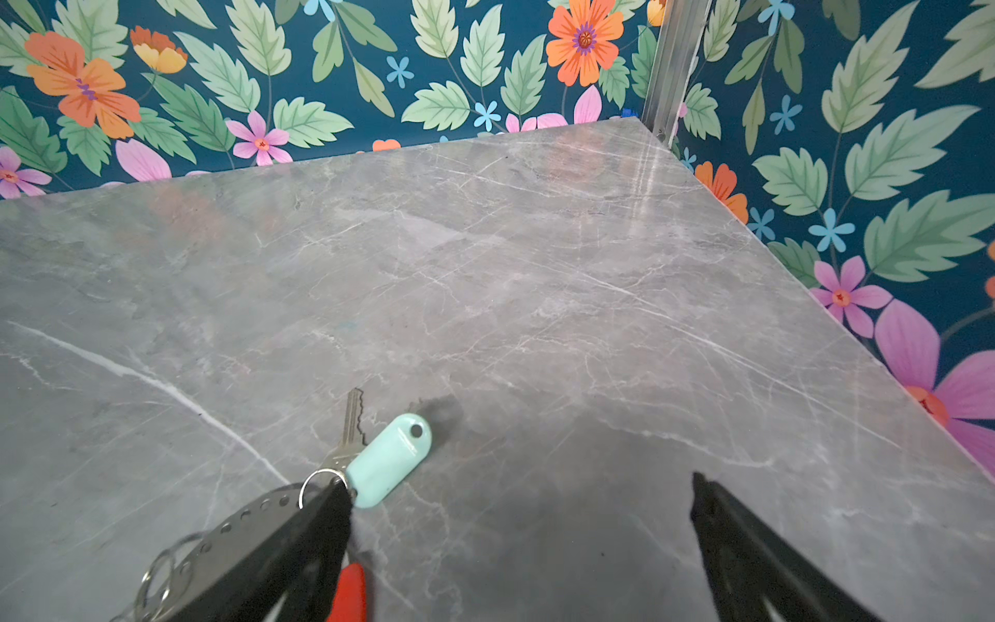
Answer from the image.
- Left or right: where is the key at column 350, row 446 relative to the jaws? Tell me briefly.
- Looks like left.
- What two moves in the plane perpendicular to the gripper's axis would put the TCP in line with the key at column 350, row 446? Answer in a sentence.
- Shift 8.8 cm to the left and 5.8 cm down.
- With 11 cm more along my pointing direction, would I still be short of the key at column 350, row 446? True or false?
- false
